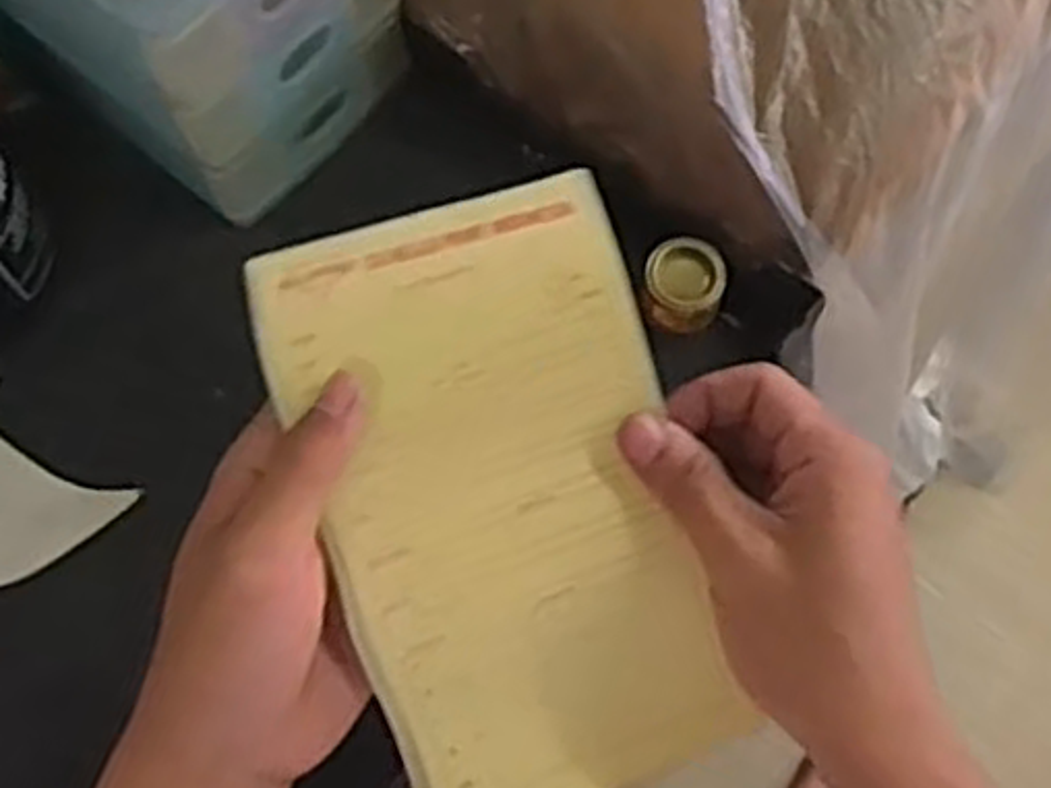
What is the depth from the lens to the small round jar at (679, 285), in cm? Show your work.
Edge pixels: (683, 236), (683, 334)
Real size parallel to the image plane ~ 5.0 cm
Size in pixels = 334 - 236 = 98 px
Focal length ~ 1310 px
Distance from the camera = focal length * real size / size in pixels = 1310 * 5.0 / 98 = 66.8 cm
